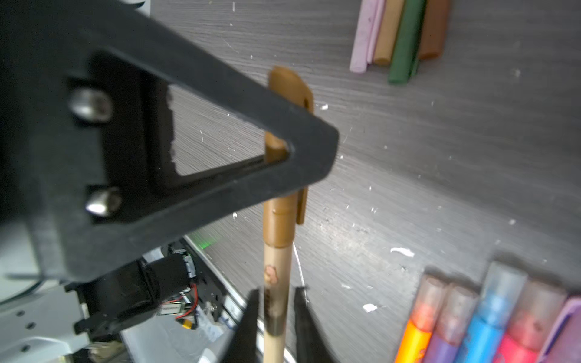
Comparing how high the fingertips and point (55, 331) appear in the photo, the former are higher.
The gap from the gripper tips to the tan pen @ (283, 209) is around 4.4 cm.
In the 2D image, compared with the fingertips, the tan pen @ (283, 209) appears higher.
